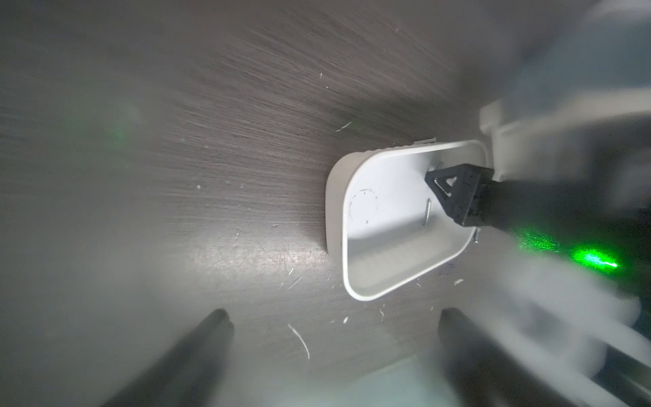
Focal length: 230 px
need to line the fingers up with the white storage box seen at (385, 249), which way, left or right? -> right
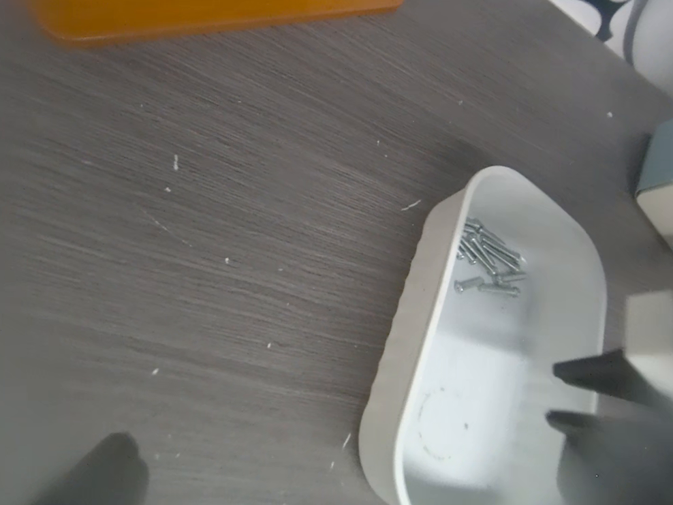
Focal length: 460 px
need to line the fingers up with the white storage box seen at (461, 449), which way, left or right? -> right
